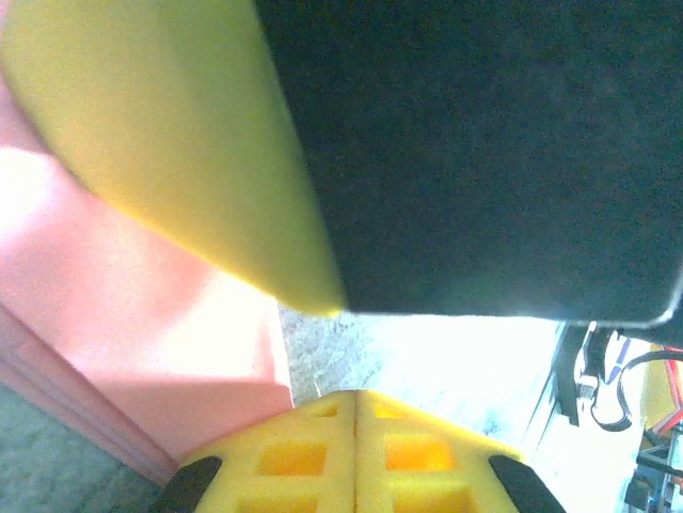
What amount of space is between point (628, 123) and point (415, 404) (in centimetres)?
11.2

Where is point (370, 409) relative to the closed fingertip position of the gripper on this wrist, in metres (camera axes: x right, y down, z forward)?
(0.003, -0.006, -0.014)

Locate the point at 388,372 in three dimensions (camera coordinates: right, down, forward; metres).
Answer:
(0.011, 0.031, 0.112)

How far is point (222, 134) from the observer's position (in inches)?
1.08

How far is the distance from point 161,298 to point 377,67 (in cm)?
5.1

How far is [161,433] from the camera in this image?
0.064 m

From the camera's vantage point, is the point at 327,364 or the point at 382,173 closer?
the point at 382,173

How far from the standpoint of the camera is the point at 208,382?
0.069 meters

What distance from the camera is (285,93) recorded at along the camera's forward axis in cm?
2.5

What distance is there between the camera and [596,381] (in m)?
0.257

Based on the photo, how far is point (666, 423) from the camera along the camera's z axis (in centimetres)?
61.8

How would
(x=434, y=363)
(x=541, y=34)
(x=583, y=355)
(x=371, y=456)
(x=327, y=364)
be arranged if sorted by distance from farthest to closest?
(x=583, y=355) > (x=434, y=363) > (x=327, y=364) > (x=371, y=456) > (x=541, y=34)

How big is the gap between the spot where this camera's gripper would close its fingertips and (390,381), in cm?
2.2

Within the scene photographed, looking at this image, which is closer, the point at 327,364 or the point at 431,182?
the point at 431,182

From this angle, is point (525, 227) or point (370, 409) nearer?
point (525, 227)

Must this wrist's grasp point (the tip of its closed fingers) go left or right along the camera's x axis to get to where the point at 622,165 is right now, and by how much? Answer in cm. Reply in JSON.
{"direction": "right", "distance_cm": 1.7}

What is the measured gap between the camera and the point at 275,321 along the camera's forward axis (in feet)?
0.260

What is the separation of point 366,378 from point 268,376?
1.32 inches

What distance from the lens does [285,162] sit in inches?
1.08

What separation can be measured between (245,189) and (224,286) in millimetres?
43

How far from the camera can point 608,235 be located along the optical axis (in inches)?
1.20

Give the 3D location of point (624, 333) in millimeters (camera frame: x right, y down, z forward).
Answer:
(187, 52, 279)

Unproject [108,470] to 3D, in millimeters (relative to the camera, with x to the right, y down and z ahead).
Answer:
(-35, 31, 61)

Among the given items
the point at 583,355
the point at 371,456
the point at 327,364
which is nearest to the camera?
the point at 371,456

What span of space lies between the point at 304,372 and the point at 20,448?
0.159 feet

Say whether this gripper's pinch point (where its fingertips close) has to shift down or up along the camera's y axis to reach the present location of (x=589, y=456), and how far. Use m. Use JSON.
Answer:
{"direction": "down", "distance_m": 0.136}

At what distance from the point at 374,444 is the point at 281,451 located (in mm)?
16
